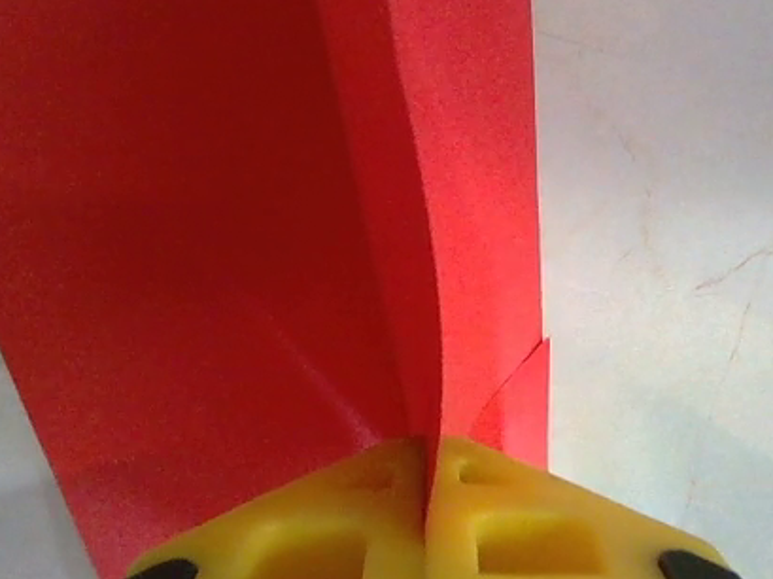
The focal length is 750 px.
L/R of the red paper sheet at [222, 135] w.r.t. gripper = left
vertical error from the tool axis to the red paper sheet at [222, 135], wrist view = up by 35 mm
